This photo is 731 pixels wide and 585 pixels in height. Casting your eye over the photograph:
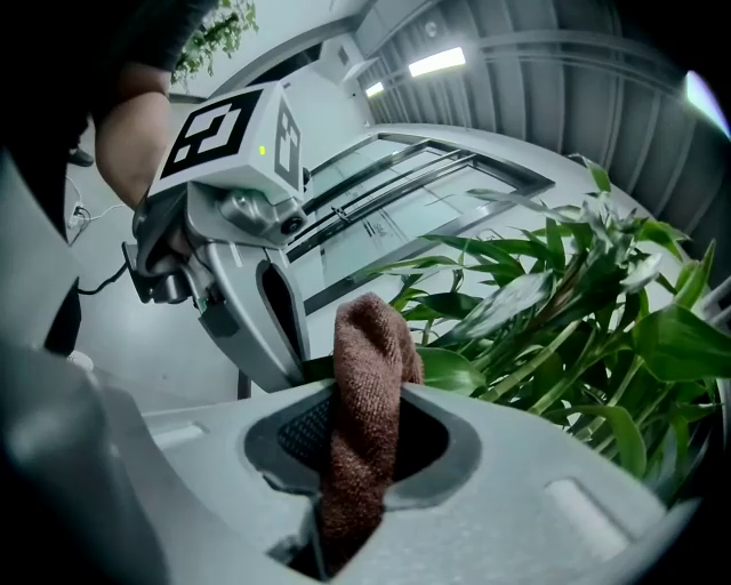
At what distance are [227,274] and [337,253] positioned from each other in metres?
1.34

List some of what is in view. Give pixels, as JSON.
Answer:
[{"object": "low leaf", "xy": [450, 370]}]

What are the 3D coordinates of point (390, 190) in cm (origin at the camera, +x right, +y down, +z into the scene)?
(21.7, -96.7, 148.1)

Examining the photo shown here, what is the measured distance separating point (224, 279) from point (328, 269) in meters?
1.26

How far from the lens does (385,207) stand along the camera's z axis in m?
1.46

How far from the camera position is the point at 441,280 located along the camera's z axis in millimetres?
790

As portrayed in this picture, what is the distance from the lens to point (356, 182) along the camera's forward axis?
6.621 feet

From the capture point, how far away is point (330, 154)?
126.35 inches

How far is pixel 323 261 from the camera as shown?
4.557ft

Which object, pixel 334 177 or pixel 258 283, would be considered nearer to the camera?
pixel 258 283

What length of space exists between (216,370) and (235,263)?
1359 mm

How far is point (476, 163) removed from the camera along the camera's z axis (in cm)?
125.2

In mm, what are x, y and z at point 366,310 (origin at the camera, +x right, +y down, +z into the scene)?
(-1, 10, 101)

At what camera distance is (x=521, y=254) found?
30.2cm

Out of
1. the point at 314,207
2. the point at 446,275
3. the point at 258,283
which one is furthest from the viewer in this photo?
the point at 314,207

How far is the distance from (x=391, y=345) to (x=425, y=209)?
4.505ft

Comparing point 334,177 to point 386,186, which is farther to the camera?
point 334,177

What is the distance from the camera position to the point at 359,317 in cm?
10.2
